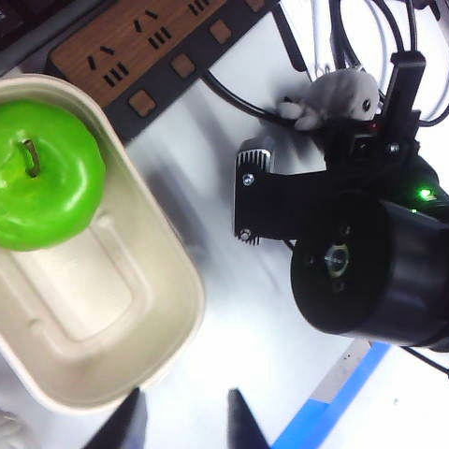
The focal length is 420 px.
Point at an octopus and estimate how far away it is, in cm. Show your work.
Position in the image: (337, 94)
Edges: (278, 108), (378, 90)
Apparent span = √((378 - 278)² + (108 - 90)²) = 102 px
Physical span ≈ 7.9 cm
Distance from the camera = focal length · physical span / apparent span = 420 · 7.9 / 102 = 32.5 cm
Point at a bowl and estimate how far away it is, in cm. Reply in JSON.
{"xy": [174, 310], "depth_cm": 28.2}
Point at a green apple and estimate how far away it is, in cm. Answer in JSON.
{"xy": [19, 172], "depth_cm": 21.0}
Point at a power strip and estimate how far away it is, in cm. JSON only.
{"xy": [140, 48], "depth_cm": 28.2}
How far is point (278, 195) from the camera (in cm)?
26.2
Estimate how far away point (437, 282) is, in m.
0.158
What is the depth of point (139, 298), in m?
0.300
